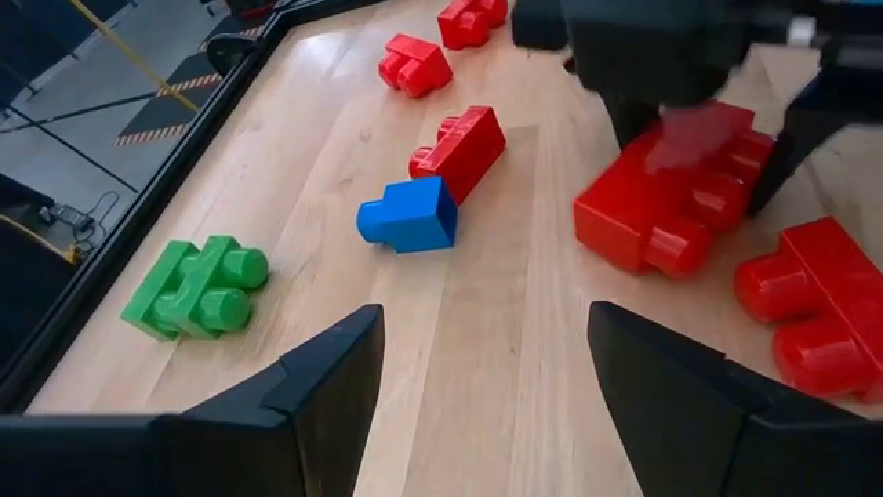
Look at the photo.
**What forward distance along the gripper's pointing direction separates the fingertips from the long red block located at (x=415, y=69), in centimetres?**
about 30.4 cm

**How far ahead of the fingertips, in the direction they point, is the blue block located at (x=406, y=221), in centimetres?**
about 15.5 cm

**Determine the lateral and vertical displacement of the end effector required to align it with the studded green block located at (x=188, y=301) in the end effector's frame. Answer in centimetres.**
left by 17.3 cm / down by 6.9 cm

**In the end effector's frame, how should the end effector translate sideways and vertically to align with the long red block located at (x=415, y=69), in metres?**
left by 0.036 m / up by 0.072 m

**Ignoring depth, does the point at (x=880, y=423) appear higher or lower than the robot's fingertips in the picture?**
lower

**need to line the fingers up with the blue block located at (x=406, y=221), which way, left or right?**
left

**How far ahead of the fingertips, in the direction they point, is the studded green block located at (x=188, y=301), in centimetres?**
about 15.6 cm

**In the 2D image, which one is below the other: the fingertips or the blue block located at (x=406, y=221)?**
the fingertips

